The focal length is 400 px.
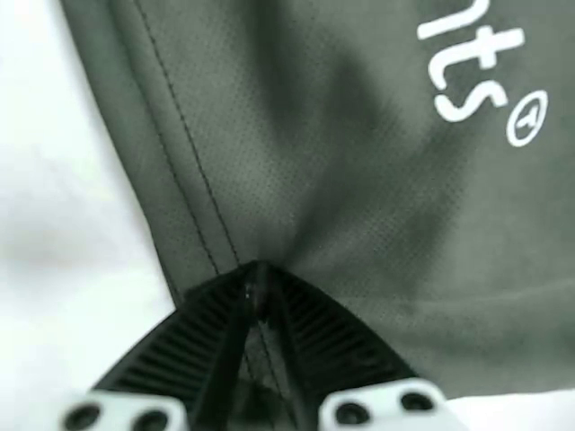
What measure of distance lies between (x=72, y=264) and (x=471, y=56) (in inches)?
4.71

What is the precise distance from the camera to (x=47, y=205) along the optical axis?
4.56 inches

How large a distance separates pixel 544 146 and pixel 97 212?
0.12 meters

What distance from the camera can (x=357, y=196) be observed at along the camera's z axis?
103mm

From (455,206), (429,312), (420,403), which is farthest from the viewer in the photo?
(429,312)

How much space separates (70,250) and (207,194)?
4.8 centimetres

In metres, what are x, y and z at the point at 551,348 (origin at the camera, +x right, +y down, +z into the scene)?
(0.082, 0.041, 0.126)

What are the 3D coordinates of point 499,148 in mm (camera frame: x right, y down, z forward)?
(48, -15, 91)

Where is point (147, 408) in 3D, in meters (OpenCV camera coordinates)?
(-0.025, 0.034, 0.073)

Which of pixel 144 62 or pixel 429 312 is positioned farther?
pixel 429 312

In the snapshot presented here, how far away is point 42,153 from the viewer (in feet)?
0.36

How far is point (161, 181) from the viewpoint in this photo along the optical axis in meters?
0.11

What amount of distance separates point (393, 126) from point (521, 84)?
2.8 centimetres

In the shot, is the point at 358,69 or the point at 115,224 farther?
the point at 115,224

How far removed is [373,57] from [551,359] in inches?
4.33

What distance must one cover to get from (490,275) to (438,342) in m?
0.03

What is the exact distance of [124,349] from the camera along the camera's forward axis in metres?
0.13

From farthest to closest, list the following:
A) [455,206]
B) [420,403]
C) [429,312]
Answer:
[429,312]
[455,206]
[420,403]

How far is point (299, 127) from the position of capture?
9.9 centimetres

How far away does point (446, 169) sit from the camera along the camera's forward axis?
93 millimetres

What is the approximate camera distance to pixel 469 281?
0.371 ft

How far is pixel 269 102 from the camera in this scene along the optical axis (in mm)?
98
